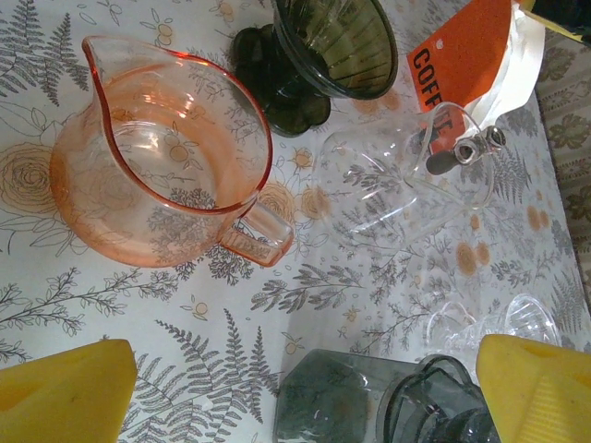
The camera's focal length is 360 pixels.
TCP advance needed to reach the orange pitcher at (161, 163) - 0.155 meters
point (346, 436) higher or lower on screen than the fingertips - lower
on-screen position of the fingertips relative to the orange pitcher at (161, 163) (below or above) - below
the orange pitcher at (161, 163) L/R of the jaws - left
